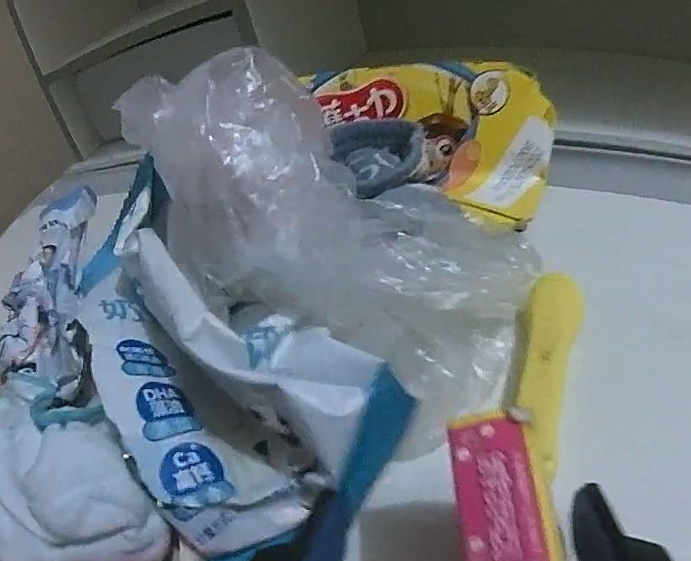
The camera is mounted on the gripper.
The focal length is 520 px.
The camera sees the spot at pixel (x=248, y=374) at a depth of 4.7 in.
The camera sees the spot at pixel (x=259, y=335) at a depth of 5.1 in.
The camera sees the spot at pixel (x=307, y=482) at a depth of 5.1 in.
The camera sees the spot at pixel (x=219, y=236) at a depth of 5.6 in.
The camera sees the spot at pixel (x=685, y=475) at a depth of 4.4 in.
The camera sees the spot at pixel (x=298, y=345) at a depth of 5.0 in.
